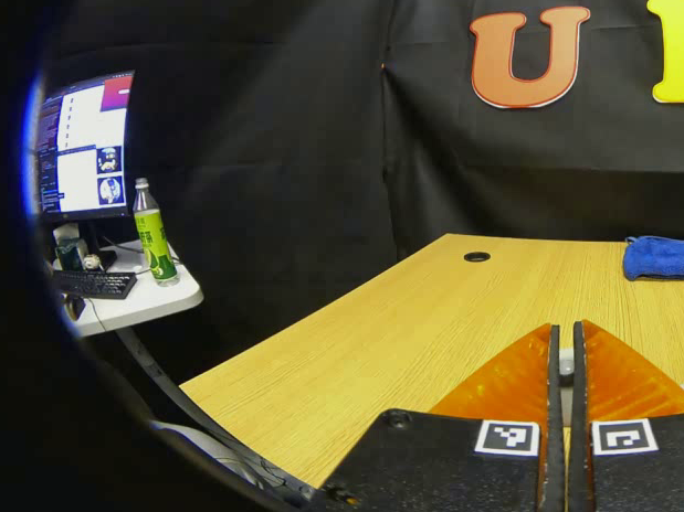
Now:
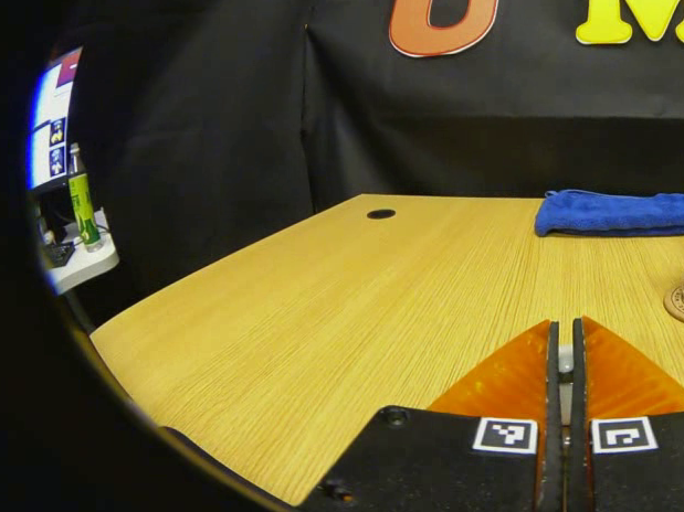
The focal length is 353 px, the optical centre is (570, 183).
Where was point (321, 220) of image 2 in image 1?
[418, 261]
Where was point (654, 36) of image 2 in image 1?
out of view
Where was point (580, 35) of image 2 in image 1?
[656, 94]
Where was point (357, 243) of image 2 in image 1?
[464, 285]
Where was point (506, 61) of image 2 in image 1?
[588, 115]
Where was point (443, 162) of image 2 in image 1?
[529, 207]
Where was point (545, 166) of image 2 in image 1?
[626, 214]
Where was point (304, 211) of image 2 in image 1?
[388, 249]
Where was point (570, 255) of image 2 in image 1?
[660, 297]
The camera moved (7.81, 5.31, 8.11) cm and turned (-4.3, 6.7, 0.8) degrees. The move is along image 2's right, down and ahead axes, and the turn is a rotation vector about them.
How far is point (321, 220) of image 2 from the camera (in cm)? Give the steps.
In image 1: (418, 261)
Lens distortion: too large to triangulate
Estimated depth ~ 49.3 cm
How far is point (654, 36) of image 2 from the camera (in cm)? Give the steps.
In image 1: out of view, so can't triangulate
Estimated depth ~ 60.4 cm
